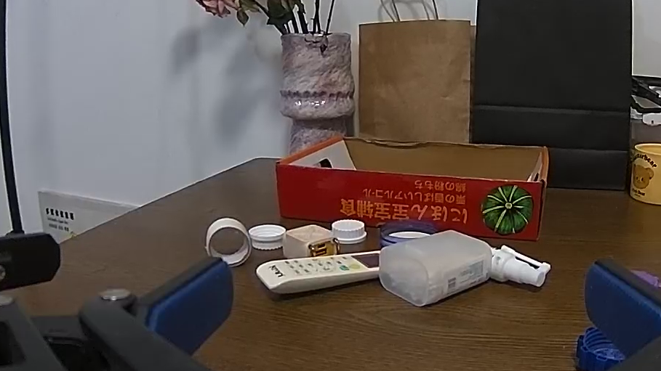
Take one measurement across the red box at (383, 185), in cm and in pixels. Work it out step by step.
Actual span ≈ 32.4 cm
Opposite edges: (277, 180), (543, 194)
Span in the image = √((543 − 277)² + (194 − 180)²) = 266 px
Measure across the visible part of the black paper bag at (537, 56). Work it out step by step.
Actual span ≈ 25.0 cm
Opposite edges: (475, 55), (631, 60)
Span in the image = √((631 − 475)² + (60 − 55)²) = 156 px
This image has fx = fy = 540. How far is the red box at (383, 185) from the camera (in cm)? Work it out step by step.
Distance from the camera = focal length × actual span ÷ span in the image = 540 × 32.4 ÷ 266 = 65.8 cm
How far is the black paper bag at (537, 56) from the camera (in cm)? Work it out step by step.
Distance from the camera = focal length × actual span ÷ span in the image = 540 × 25.0 ÷ 156 = 86.5 cm
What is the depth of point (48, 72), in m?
1.196
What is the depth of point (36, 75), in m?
1.208
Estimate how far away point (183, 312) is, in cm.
10.0
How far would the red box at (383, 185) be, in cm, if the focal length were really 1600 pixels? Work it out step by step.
Distance from the camera = focal length × actual span ÷ span in the image = 1600 × 32.4 ÷ 266 = 194.9 cm
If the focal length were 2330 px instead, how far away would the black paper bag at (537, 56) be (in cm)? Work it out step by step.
Distance from the camera = focal length × actual span ÷ span in the image = 2330 × 25.0 ÷ 156 = 373.4 cm
